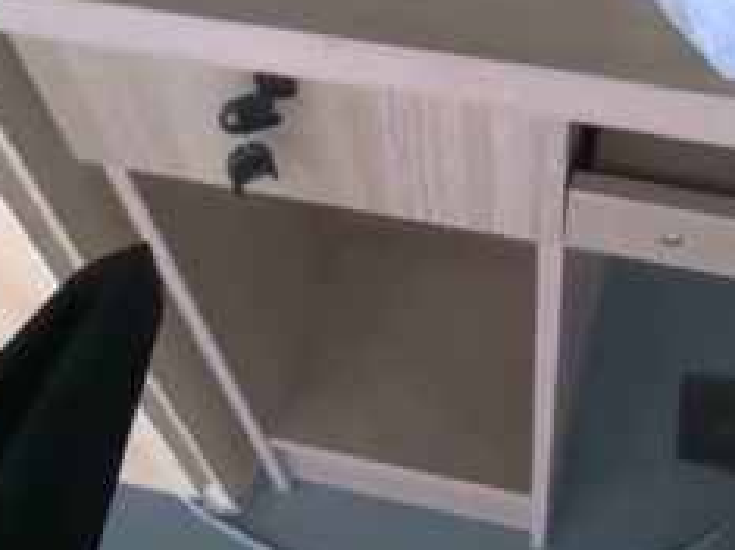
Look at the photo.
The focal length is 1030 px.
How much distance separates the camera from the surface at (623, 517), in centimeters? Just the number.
106.9
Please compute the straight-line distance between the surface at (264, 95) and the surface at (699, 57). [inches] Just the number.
8.2
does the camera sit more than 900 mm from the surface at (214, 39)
no
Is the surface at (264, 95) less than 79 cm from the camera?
yes
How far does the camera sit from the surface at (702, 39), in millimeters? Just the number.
407
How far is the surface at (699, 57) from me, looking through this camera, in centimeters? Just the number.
43.4
